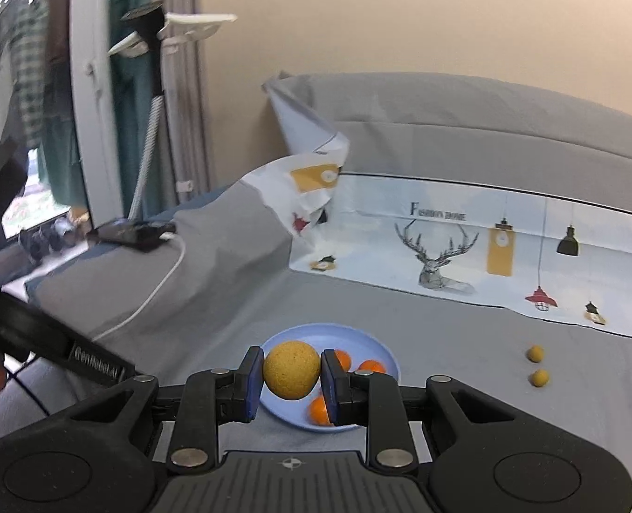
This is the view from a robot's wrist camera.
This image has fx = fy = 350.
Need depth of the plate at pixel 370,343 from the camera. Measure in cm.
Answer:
Roughly 49.5 cm.
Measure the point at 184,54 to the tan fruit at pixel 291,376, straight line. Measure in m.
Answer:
Around 1.130 m, point to point.
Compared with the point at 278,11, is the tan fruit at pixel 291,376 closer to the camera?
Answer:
yes
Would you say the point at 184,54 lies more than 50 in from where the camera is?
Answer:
no
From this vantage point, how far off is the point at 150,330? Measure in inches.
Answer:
I'd estimate 15.6 in.
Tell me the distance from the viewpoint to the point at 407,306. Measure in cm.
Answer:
Depth: 61.3 cm.
